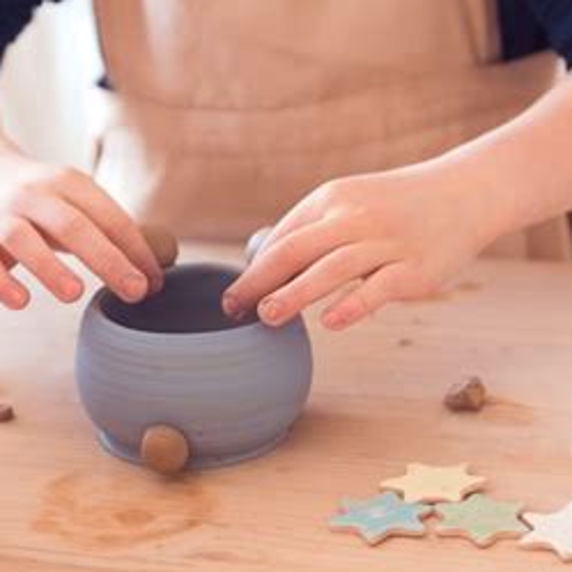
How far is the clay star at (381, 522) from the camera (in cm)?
88.9
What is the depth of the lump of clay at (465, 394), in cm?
99.8
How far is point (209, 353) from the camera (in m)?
0.93
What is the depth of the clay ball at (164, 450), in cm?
92.1
